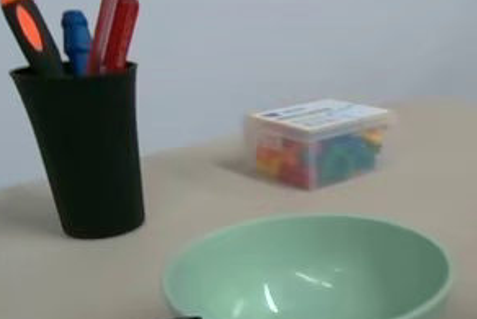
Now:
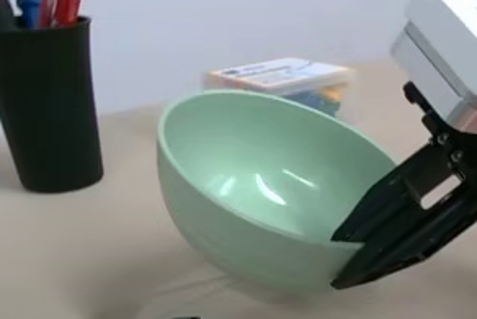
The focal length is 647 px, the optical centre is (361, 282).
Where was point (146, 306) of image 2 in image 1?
out of view
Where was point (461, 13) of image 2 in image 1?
moved
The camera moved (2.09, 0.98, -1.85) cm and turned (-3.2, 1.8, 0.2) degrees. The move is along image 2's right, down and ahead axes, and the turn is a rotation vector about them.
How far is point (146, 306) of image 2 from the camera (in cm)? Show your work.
In image 1: out of view, so can't triangulate
Depth ≈ 34.7 cm
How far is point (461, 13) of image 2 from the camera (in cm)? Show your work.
In image 1: it moved, so can't triangulate
Depth ≈ 20.0 cm
